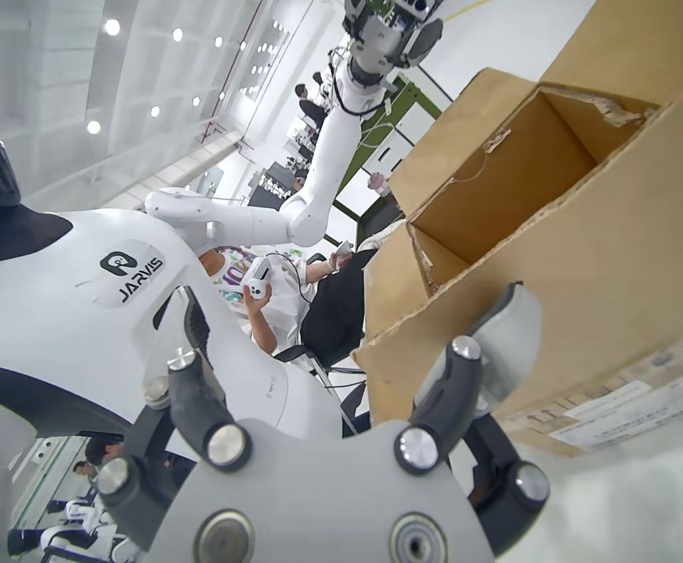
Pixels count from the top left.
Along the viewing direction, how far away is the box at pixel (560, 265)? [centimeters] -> Approx. 9.1 cm
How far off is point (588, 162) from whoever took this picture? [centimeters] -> Approx. 32.4 cm
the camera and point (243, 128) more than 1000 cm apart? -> No
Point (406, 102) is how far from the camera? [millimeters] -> Approx. 793 mm
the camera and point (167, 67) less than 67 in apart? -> No
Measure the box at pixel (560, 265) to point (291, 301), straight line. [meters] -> Approx. 0.912 m
